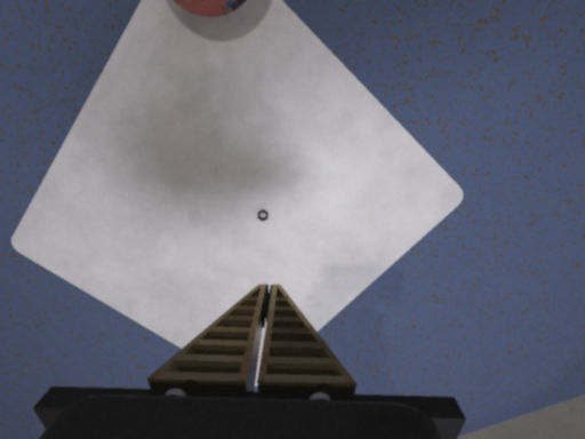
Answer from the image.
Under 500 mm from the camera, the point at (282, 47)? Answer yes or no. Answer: yes
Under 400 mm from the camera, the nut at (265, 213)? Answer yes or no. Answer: yes
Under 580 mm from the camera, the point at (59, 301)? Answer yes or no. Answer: yes
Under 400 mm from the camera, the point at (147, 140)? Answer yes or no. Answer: yes
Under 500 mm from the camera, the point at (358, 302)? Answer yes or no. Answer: yes
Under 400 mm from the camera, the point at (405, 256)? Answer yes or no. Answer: yes
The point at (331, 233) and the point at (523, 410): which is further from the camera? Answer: point at (523, 410)
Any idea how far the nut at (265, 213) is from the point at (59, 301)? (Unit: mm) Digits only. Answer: 251
